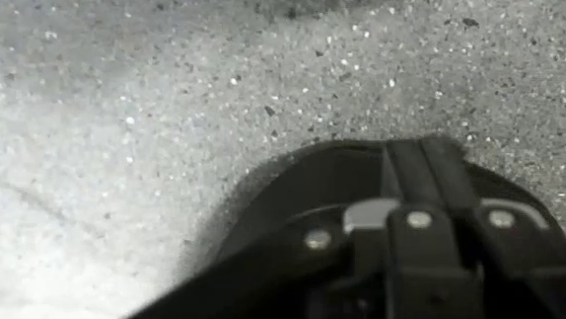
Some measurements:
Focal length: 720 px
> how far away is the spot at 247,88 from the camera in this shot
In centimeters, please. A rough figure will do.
29cm.
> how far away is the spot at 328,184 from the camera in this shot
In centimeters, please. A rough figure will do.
29cm.
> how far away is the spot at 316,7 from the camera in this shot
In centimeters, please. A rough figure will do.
27cm.
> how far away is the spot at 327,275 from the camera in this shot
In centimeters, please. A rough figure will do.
12cm.
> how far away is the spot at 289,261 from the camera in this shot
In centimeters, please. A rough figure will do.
12cm.
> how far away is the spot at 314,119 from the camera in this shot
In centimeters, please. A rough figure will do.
30cm.
